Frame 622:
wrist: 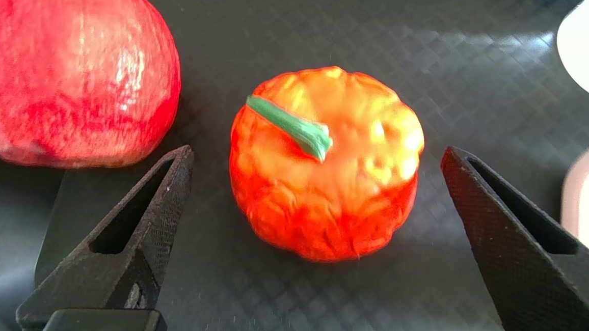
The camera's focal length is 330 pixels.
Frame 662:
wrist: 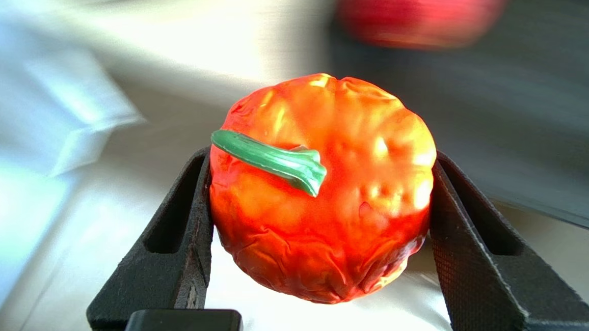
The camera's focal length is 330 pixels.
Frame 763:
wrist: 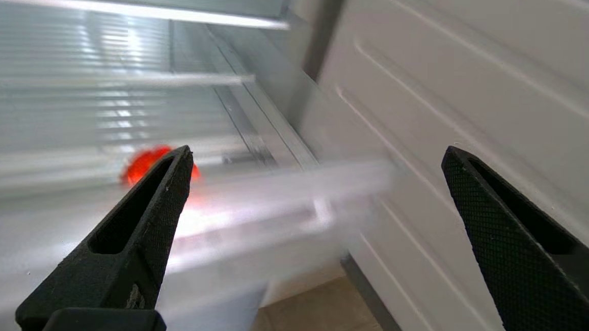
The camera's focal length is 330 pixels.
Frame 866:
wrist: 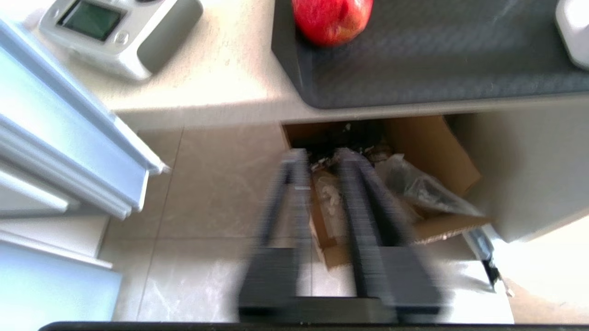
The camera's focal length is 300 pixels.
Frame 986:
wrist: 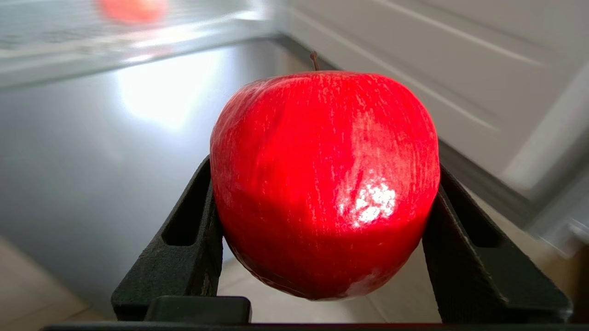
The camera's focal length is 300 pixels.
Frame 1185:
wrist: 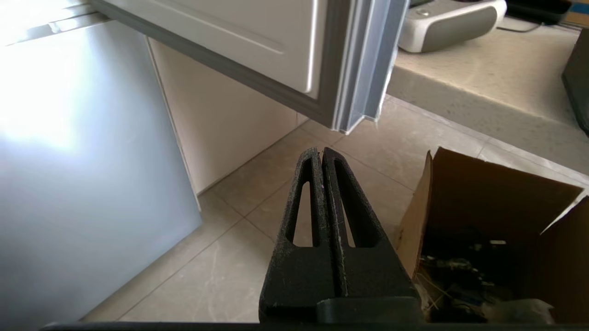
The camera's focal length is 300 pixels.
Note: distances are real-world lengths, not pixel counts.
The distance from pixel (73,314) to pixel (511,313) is 118.0 centimeters.
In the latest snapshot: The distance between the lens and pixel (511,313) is 70.1 centimeters.
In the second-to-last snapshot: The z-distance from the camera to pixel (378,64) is 36.8 centimeters.
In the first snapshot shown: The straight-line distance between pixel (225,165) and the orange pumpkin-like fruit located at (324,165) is 7.5 centimeters.
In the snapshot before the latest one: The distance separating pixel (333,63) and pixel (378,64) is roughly 6.9 centimeters.
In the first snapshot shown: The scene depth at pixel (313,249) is 11.5 centimeters.
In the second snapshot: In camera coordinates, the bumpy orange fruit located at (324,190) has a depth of 8.5 centimeters.
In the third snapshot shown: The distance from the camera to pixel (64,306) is 6.1 centimeters.
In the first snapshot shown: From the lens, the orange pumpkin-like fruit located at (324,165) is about 10.8 centimeters away.
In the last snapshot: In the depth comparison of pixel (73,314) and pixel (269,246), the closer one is pixel (73,314).
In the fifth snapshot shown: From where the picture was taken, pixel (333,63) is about 41.2 centimeters away.
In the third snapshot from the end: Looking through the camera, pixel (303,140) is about 123.1 centimeters away.
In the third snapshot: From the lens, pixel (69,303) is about 6.2 centimeters away.
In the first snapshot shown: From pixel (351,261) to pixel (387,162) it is 6.7 centimeters.
